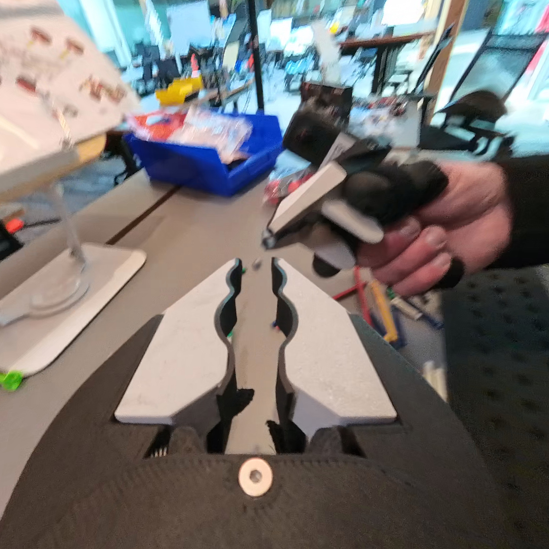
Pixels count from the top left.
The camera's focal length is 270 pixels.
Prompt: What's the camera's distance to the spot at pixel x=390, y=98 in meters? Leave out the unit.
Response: 2.23

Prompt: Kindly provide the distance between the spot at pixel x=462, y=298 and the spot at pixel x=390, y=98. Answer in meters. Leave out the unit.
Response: 2.46

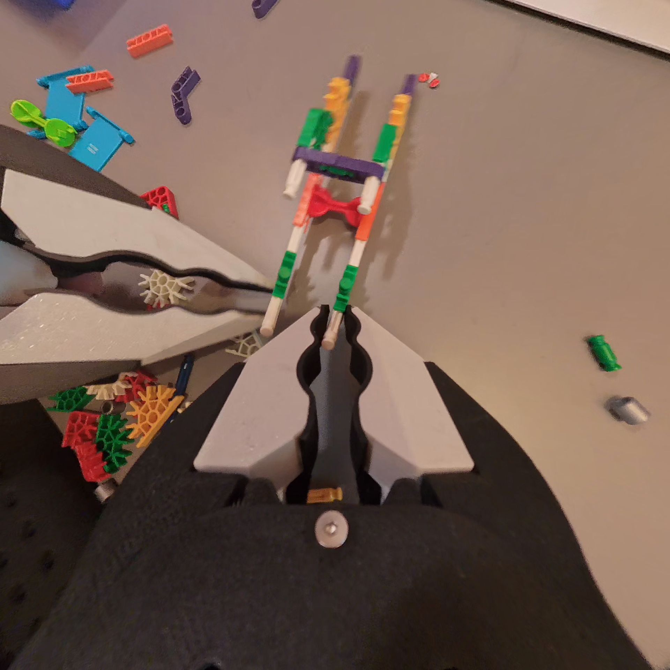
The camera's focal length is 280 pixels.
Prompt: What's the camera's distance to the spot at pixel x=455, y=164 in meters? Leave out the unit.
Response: 0.17

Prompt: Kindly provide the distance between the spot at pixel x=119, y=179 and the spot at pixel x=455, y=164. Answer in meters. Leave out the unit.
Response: 0.24

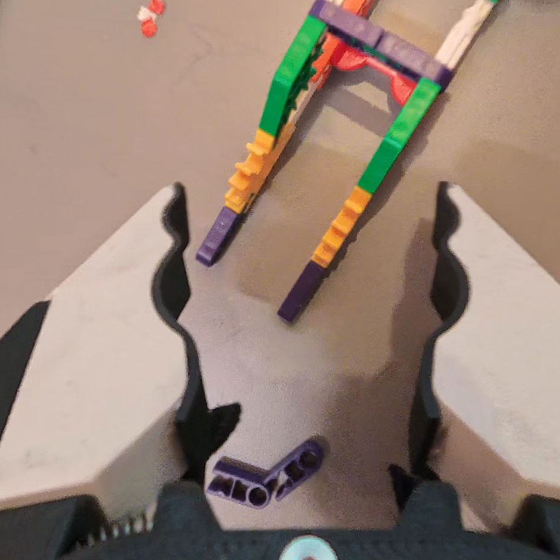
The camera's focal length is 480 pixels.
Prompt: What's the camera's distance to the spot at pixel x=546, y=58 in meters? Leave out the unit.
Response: 0.16

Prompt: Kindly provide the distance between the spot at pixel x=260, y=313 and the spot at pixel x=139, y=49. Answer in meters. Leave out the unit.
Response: 0.11

